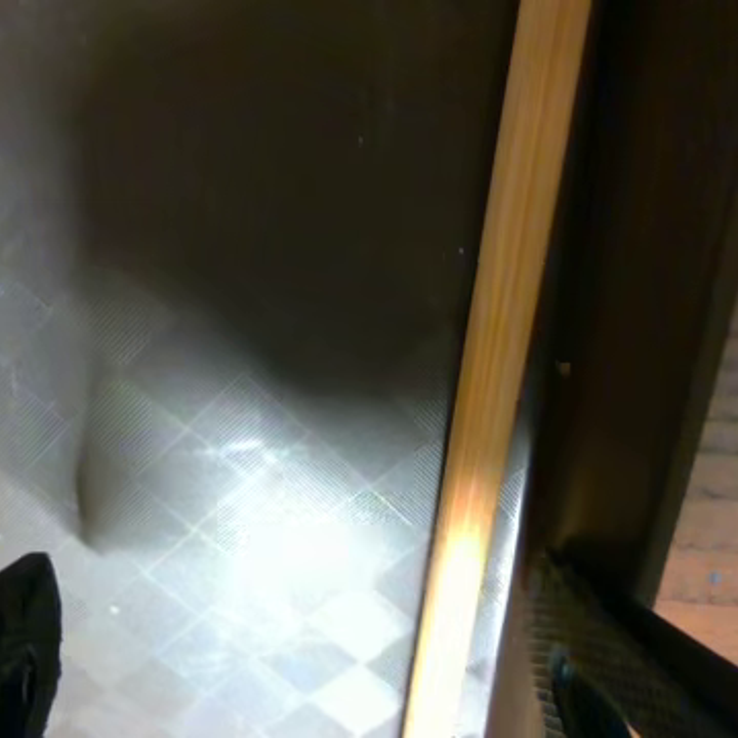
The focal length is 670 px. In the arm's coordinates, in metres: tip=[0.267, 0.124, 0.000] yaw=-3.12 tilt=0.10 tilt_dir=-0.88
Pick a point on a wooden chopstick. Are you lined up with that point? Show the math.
Wooden chopstick: pixel (499, 349)
Spot straight below the gripper: (281, 556)
Gap right in the picture ≈ 0.029 m
Gap up in the picture ≈ 0.037 m
Picture right, in the arm's axes = (cos(yaw), sin(yaw)) = (cos(-3.12), sin(-3.12)) = (-1.000, -0.022)
Picture up, in the arm's axes = (-sin(yaw), cos(yaw)) = (0.022, -1.000)
Move = gap right × picture right + gap up × picture up = 0.029 × (-1.000, -0.022) + 0.037 × (0.022, -1.000) = (-0.028, -0.038) m
Target = tip + move = (0.267, 0.124) + (-0.028, -0.038) = (0.239, 0.086) m
Length of the move = √((-0.028)² + (-0.038)²) = 0.047 m
Lined up (within 0.02 m)? 0.047 ≥ 0.02, so no
